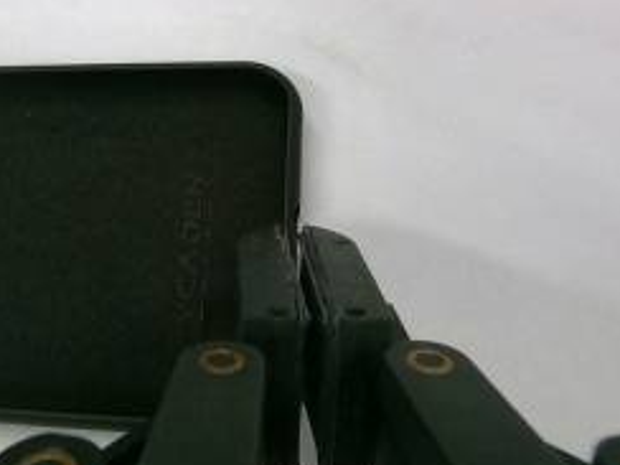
How far away from the viewer does the spot at (x=296, y=90) sit?
About 12.6 cm
If you measured straight from the spot at (x=316, y=204) to the spot at (x=151, y=232) with a ruler, what would you get?
About 3.7 cm
How far off is the spot at (x=316, y=204) from whoever took this picture?
About 12.2 cm
Straight-line distance, the spot at (x=24, y=420) to the spot at (x=247, y=135)?
About 7.5 cm
